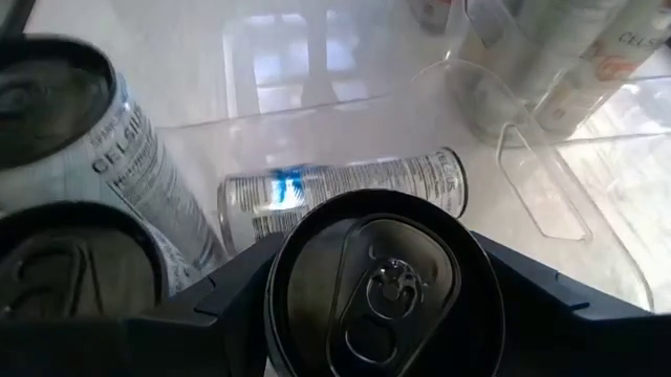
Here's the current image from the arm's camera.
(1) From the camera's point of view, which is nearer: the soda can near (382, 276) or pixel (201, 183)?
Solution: Between the soda can near (382, 276) and pixel (201, 183), the one more in the foreground is the soda can near (382, 276).
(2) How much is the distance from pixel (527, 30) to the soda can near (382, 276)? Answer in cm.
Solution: The direct distance between pixel (527, 30) and the soda can near (382, 276) works out to 23.4 centimeters.
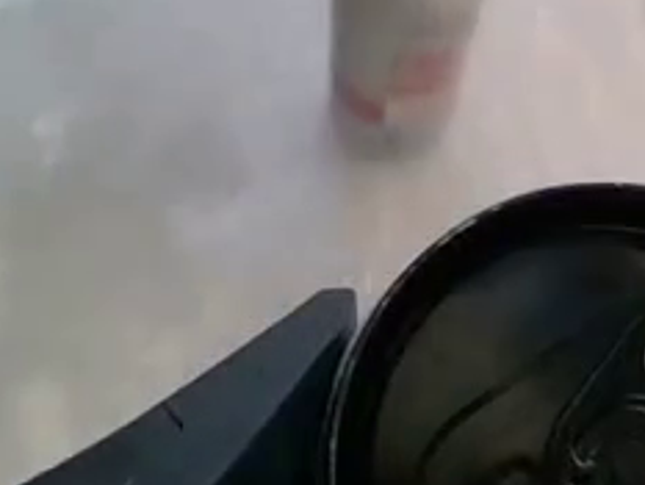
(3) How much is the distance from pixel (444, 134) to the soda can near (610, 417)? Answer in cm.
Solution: The direct distance between pixel (444, 134) and the soda can near (610, 417) works out to 32.6 centimeters.
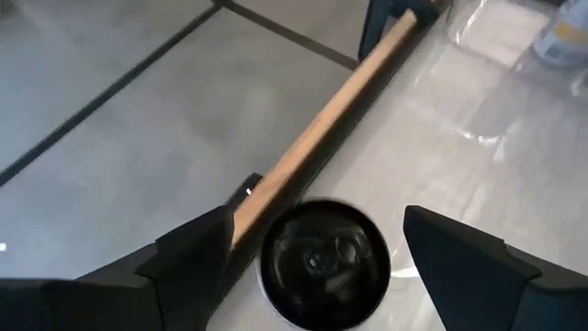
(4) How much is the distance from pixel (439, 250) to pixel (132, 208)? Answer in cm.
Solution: The direct distance between pixel (439, 250) and pixel (132, 208) works out to 134.0 centimeters.
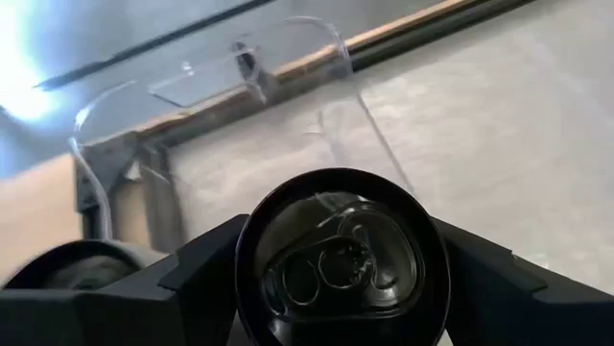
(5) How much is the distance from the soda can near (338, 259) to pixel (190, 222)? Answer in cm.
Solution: The direct distance between the soda can near (338, 259) and pixel (190, 222) works out to 21.4 centimeters.
